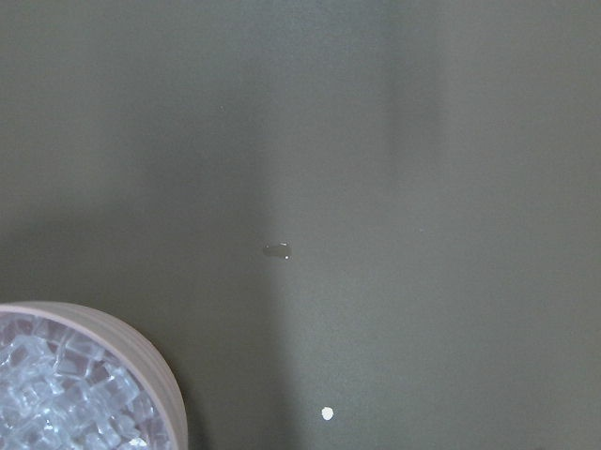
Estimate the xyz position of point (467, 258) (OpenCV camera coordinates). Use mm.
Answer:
(125, 26, 328)

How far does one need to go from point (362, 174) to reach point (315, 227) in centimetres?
5.3

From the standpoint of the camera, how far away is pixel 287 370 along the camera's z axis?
1.120ft

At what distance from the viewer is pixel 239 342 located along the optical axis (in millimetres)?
341

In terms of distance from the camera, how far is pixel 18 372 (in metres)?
0.285

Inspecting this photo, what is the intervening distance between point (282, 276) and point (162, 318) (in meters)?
0.100

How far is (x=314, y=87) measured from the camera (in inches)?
12.69

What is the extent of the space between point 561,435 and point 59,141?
45.1cm

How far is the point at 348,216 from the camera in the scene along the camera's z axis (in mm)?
330

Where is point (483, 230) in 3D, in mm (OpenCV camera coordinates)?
(136, 5, 326)

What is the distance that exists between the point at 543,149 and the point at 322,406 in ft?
0.844

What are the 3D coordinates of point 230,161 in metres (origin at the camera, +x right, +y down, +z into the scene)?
(-0.054, -0.047, 0.329)

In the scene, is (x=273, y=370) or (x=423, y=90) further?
(x=273, y=370)

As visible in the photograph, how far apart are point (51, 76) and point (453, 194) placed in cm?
31.7

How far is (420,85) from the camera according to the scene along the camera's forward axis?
0.319 metres

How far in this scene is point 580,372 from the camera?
1.089ft

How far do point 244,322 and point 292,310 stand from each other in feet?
0.128

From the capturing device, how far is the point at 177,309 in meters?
0.341

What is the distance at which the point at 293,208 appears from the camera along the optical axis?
331 mm
